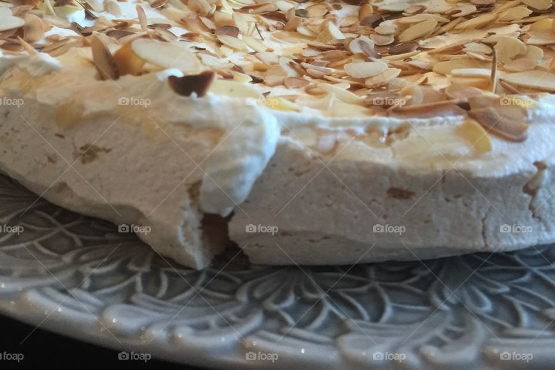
Input: I need the actual distance from the browned almond seen at <500, 124> to the toasted sliced almond seen at <164, 55>, not the on-screen one. Give it in millimetres. Roughly is fine. Return JSON.
Output: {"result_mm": 92}
Input: Give me the longest visible dimension of the browned almond seen at <500, 124>. Give it in millimetres. Roughly is fine. Return JSON.
Output: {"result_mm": 17}
Input: Figure out the length of the toasted sliced almond seen at <164, 55>. Give it in millimetres. Roughly is fine. Return JSON.
Output: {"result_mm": 20}
Input: What distance separates the browned almond seen at <500, 124> from the camera, in millimetres? Roughly is fine. Return JSON.
Output: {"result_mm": 237}
